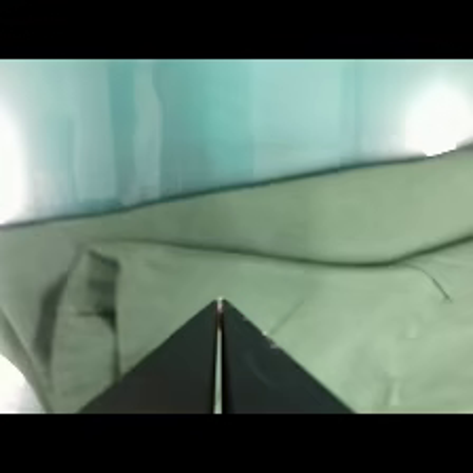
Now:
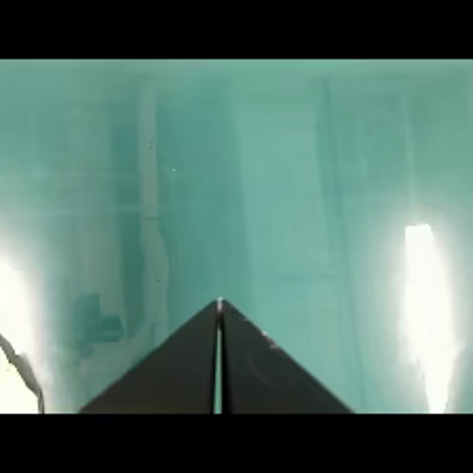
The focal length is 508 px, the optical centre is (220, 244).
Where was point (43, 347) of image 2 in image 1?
out of view
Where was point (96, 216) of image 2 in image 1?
out of view
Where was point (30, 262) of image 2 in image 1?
out of view
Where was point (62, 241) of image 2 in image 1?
out of view
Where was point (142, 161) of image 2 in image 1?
out of view
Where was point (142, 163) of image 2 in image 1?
out of view
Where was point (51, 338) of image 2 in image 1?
out of view
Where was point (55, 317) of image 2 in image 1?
out of view
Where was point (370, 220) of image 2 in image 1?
out of view
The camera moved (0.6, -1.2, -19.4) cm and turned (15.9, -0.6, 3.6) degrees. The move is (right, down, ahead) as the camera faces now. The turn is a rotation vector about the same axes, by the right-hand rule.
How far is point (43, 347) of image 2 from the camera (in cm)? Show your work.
In image 1: out of view, so can't triangulate
Depth by eye ≈ 38.8 cm
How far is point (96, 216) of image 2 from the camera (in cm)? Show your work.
In image 1: out of view, so can't triangulate
Depth by eye ≈ 41.0 cm
